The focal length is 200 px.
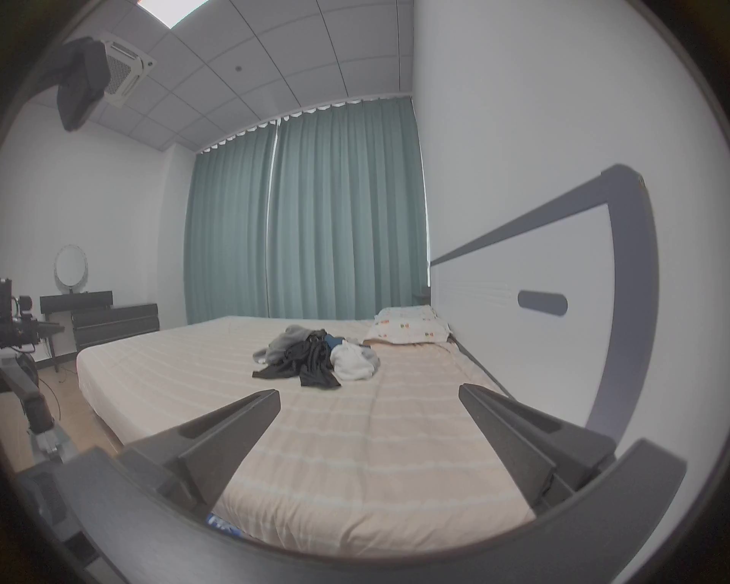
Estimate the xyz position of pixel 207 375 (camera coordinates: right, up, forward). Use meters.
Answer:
(-0.573, -0.300, 0.568)

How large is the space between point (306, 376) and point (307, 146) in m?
2.418

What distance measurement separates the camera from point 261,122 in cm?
193.4

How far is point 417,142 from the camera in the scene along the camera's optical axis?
1.744 m

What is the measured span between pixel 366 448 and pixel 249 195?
2678mm

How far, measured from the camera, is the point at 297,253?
200.6cm

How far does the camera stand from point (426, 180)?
162.4 centimetres

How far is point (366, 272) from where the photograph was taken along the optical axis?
75.56 inches

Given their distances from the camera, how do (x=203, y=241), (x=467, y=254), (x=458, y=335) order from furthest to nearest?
(x=203, y=241) > (x=458, y=335) > (x=467, y=254)

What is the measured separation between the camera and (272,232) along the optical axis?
2032mm

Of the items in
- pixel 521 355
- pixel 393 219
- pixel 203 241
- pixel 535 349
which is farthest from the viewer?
pixel 203 241

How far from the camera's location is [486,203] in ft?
1.721

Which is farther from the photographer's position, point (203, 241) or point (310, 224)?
point (203, 241)

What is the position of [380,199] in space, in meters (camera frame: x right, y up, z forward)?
(0.159, 0.926, 1.854)

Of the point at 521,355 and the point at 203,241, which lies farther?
the point at 203,241

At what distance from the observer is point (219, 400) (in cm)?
44.0

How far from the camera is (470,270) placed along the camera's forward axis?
71.1cm

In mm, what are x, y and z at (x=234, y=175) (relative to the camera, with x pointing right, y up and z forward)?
(-1733, 1556, 2078)

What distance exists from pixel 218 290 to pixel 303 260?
1.316 m

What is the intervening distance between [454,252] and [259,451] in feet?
3.363

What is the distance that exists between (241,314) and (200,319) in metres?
0.867

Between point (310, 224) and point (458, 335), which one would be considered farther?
point (310, 224)

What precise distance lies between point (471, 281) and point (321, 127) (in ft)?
7.940
